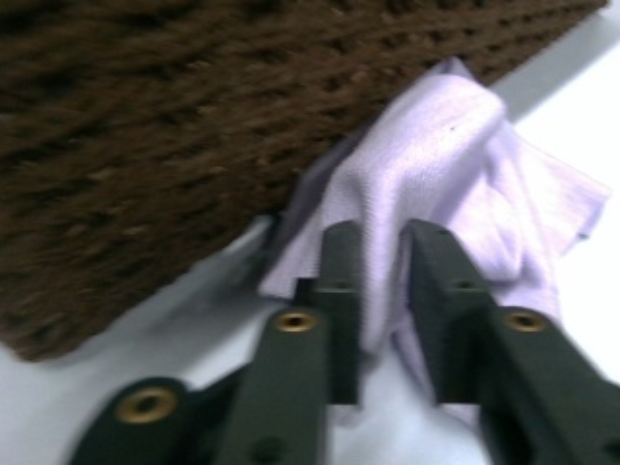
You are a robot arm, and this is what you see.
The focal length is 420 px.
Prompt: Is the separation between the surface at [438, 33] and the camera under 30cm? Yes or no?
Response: yes

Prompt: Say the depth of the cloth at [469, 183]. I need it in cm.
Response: Close to 14cm.

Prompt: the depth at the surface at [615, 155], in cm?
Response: Roughly 20cm from the viewpoint.

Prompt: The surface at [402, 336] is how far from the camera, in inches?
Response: 5in.

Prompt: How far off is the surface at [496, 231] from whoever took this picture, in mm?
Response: It's about 132mm away.

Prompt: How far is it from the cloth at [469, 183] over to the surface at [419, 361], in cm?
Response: The distance is about 6cm.

